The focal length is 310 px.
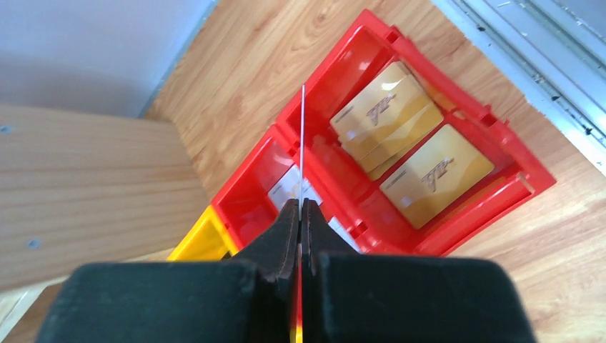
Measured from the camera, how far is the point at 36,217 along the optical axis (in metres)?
0.28

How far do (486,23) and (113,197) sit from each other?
0.42 metres

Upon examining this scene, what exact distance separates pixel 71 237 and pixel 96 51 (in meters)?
0.27

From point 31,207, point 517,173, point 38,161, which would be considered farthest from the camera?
point 38,161

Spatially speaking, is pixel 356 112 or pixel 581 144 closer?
pixel 581 144

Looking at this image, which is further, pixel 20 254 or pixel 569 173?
pixel 20 254

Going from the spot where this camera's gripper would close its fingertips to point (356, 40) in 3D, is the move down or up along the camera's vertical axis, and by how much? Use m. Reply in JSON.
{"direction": "up", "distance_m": 0.120}

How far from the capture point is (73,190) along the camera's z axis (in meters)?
0.32

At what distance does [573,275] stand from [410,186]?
133mm

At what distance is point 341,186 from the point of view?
0.822 feet

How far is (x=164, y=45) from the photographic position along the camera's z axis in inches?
18.45

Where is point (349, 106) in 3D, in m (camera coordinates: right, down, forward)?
(0.049, -0.062, 0.303)

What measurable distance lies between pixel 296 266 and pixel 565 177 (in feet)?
0.83

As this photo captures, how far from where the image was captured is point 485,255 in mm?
259

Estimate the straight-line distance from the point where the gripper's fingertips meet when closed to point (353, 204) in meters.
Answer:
0.11

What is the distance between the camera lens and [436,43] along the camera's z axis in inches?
10.89

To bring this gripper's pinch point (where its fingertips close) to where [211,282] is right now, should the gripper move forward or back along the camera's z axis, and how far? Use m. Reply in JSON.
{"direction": "back", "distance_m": 0.116}

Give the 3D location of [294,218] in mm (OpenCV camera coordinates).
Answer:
(-2, 18, 114)

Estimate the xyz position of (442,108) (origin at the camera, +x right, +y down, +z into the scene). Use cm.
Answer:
(12.3, -5.3, 26.4)

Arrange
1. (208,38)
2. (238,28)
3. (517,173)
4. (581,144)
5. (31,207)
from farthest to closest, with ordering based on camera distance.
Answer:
(208,38), (238,28), (31,207), (581,144), (517,173)

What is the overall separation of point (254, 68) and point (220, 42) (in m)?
0.08

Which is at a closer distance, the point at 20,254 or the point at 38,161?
the point at 20,254

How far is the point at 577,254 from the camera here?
0.23m

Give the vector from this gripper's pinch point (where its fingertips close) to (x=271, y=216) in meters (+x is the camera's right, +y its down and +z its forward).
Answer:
(-0.027, 0.037, 0.216)

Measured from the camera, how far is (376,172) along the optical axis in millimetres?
293

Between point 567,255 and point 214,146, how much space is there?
0.40m

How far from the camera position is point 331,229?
0.10 m
